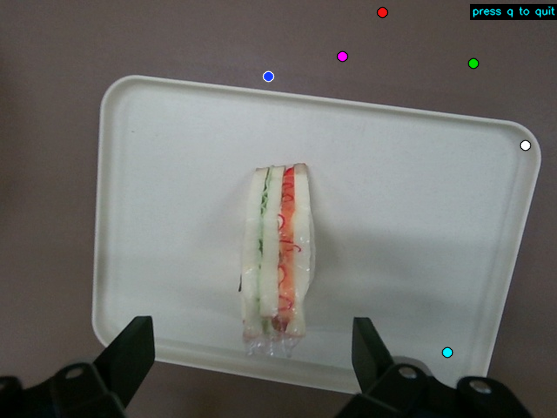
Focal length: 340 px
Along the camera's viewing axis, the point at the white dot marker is 28.5 centimeters out.
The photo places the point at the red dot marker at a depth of 27.9 centimeters.
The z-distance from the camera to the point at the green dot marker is 27.9 centimeters.
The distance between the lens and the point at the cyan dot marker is 31.8 centimeters.
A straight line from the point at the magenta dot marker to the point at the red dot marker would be 4.7 centimeters long.
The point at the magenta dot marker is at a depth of 28.6 centimeters.
